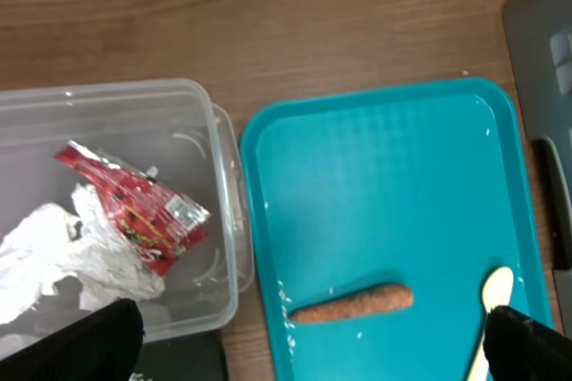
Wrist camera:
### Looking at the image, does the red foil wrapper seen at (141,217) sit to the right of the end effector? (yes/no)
no

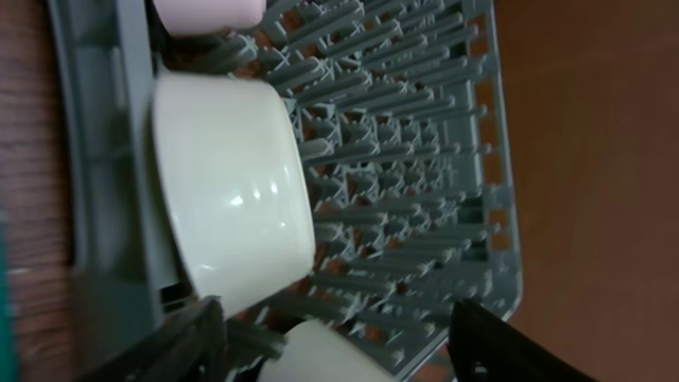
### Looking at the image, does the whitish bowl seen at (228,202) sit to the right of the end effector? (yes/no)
no

